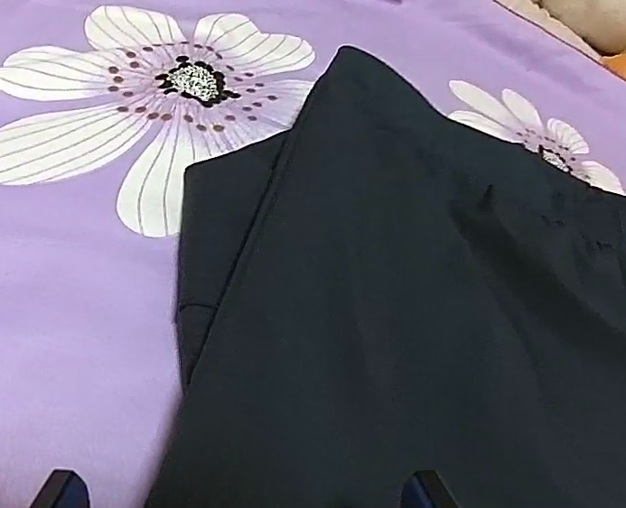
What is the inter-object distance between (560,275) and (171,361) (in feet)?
0.715

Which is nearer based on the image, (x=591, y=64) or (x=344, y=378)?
(x=344, y=378)

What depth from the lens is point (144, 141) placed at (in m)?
0.267

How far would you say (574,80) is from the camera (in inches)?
24.79

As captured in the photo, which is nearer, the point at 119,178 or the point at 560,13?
the point at 119,178

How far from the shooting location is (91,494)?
0.146m

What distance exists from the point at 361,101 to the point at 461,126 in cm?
8.7

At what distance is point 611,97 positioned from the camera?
2.115ft

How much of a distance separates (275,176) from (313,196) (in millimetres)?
19

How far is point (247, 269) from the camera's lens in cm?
21.3

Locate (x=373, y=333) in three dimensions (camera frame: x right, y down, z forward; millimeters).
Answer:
(24, 31, 216)

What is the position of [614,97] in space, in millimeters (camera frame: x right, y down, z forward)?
(404, -220, 646)

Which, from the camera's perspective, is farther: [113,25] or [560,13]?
[560,13]

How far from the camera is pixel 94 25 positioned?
32.9cm

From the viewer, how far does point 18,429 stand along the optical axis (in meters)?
0.150

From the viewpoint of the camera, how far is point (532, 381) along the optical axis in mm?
231

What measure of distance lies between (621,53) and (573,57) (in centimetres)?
19.4

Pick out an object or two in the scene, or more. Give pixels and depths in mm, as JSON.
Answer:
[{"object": "dark navy garment", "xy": [478, 363], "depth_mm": 225}]
